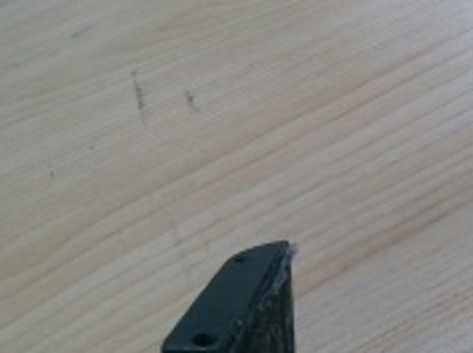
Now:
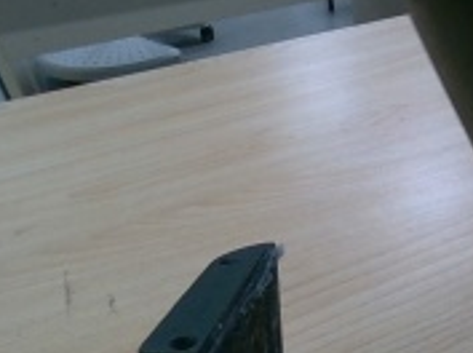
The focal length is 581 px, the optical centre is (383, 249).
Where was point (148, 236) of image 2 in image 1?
[223, 19]
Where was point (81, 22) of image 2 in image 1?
out of view
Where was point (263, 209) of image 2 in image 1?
out of view
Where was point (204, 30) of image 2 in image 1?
out of view
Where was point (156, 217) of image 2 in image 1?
out of view
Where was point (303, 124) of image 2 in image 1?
out of view
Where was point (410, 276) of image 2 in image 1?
out of view
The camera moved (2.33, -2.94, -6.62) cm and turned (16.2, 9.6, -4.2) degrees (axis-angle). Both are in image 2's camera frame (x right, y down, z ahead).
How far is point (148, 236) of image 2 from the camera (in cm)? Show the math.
In image 1: (223, 19)
Lens distortion: small
With the camera's turn undone = (223, 19) rotated by (-16.2, -9.6, 4.2) degrees = (139, 172)
Shift in y = 172 - 236 = -64 px
Pixels from centre = 172 - 249 = -77 px
Depth = (focal length × move down - pixels from centre × move ahead) / shift = (581 × (-2.94) - (-77) × (-6.62)) / (-64) = (-1708.14 - 509.74) / (-64) = -2217.88 / (-64) = 34.7 cm
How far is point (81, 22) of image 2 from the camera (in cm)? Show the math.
In image 1: out of view, so can't triangulate
Depth by eye ≈ 130.6 cm
